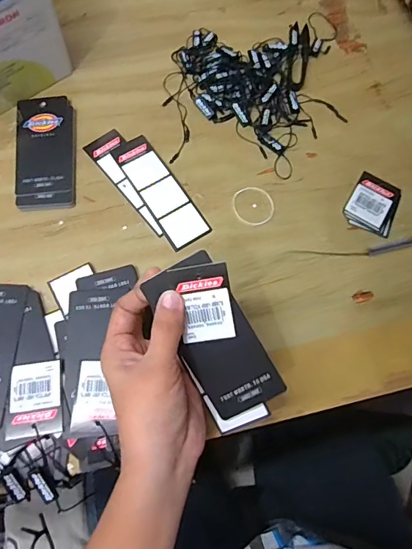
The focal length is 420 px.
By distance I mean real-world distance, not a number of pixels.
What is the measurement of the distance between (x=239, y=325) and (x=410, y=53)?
0.390m

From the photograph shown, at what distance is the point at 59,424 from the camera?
303mm

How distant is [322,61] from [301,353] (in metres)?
0.314

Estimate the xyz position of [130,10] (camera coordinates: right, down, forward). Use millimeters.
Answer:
(-85, -300, 452)

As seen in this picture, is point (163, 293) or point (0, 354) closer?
point (163, 293)

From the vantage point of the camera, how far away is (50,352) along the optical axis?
0.322m

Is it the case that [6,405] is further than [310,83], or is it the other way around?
[310,83]

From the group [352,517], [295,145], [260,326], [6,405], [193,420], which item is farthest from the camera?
[352,517]

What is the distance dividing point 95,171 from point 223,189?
0.393ft

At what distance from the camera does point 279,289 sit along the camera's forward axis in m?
0.362

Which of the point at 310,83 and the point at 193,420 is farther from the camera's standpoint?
the point at 310,83

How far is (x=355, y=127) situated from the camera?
1.384ft

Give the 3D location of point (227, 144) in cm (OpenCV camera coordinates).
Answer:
(2.1, -12.9, 40.7)

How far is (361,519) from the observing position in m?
0.554

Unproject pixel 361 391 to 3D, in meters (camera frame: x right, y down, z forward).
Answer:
(0.119, 0.089, 0.340)

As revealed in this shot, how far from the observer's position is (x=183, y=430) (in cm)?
25.2

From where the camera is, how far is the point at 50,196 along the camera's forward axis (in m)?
0.368

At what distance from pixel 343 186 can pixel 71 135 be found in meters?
0.265

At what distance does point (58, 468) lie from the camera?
304 mm

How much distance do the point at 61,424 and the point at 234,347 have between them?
0.443 ft

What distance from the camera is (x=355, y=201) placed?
0.389 m

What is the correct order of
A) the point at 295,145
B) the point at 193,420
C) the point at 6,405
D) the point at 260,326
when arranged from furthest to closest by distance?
1. the point at 295,145
2. the point at 260,326
3. the point at 6,405
4. the point at 193,420

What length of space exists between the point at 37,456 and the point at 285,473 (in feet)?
1.257
